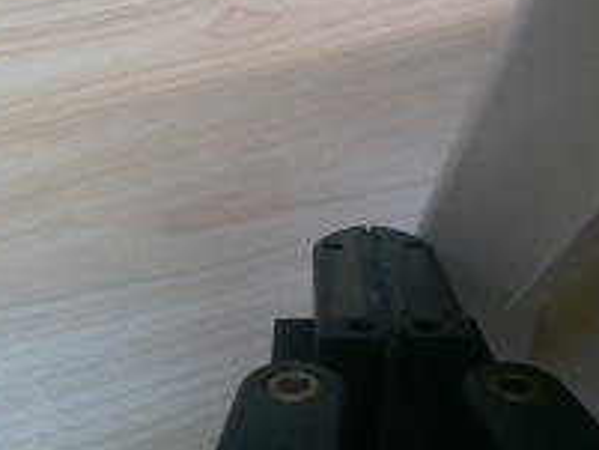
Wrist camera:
- Depth reading at point (374, 201)?
- Its depth is about 16.0 centimeters.
- Depth reading at point (597, 287)?
- Its depth is about 9.3 centimeters.
- Depth reading at point (540, 207)?
- Its depth is about 9.5 centimeters.
